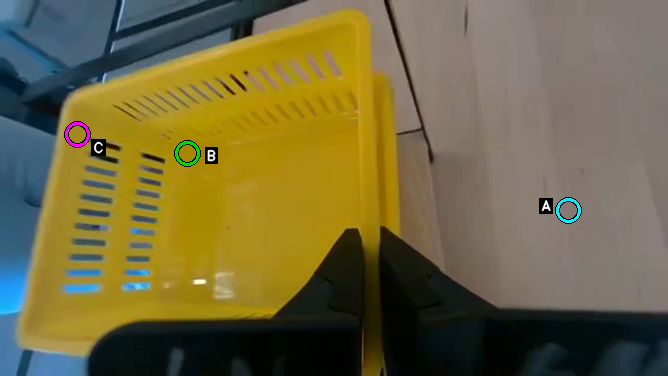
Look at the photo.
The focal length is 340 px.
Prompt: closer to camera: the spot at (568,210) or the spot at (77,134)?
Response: It's the spot at (77,134).

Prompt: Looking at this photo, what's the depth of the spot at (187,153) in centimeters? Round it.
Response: About 22 centimetres from the camera.

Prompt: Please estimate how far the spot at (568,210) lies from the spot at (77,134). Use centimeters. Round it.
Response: Roughly 30 centimetres in a straight line.

